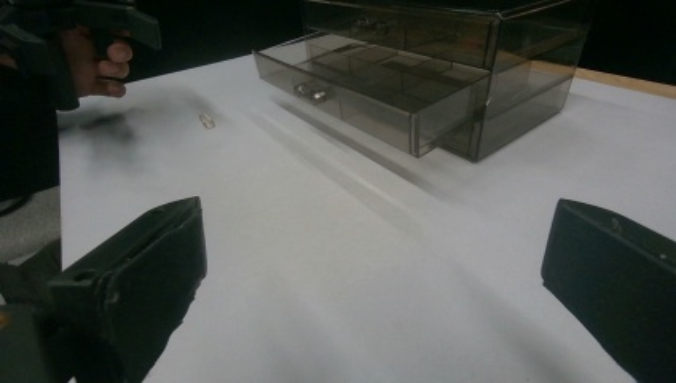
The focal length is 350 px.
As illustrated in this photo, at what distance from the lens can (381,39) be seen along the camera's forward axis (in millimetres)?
291

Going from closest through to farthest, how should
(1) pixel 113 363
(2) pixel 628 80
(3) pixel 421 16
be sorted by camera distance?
1. (1) pixel 113 363
2. (3) pixel 421 16
3. (2) pixel 628 80

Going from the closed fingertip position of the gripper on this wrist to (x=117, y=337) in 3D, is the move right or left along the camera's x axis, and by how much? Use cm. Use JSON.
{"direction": "left", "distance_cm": 4.8}

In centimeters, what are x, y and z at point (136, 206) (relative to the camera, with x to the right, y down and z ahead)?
(-15.0, 1.2, 25.8)

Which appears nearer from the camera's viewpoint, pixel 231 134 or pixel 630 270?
pixel 630 270

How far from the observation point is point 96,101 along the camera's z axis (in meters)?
0.455

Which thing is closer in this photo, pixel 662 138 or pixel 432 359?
pixel 432 359

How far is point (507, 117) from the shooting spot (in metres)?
0.265

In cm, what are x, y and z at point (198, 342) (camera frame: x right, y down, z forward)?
(-6.7, 7.2, 16.5)

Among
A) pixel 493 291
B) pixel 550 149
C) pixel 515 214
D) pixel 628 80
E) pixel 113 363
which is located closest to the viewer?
pixel 113 363

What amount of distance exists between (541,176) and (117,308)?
10.47 inches

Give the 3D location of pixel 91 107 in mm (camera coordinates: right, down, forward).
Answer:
(-313, -106, 438)

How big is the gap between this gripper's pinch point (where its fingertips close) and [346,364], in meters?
0.080

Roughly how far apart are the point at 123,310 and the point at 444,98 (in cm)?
20.2

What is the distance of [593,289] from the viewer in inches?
2.76

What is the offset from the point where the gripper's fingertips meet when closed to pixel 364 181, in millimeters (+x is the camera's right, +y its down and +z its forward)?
(11, -14, 148)

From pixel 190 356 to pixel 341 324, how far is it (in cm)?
7.2

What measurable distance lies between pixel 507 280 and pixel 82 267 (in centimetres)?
18.2

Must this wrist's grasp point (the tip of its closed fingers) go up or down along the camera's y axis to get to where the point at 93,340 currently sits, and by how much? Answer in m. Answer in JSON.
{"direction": "down", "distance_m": 0.019}

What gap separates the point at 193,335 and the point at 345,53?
277 mm

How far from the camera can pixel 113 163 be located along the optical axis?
0.313 metres

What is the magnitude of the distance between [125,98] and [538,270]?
0.503 m

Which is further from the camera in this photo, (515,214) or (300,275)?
(515,214)

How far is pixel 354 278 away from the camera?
7.43 inches

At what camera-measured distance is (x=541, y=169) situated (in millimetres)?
254

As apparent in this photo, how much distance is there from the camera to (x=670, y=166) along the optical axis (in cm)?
24.5

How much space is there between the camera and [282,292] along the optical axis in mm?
185
